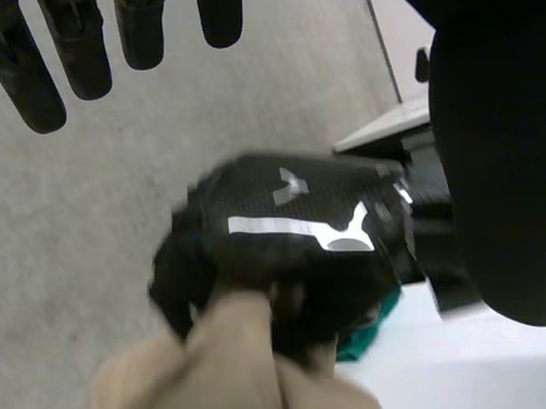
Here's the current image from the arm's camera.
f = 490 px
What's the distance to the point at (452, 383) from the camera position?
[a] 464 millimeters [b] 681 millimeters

a

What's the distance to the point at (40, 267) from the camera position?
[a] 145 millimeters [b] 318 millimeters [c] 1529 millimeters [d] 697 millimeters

d

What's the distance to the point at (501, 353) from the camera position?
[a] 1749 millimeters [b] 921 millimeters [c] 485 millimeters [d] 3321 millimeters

c

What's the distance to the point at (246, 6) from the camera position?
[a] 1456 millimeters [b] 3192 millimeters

a

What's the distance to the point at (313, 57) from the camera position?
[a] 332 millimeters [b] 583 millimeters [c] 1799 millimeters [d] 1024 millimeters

c

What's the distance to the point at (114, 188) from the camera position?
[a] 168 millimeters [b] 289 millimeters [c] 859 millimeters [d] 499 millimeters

c

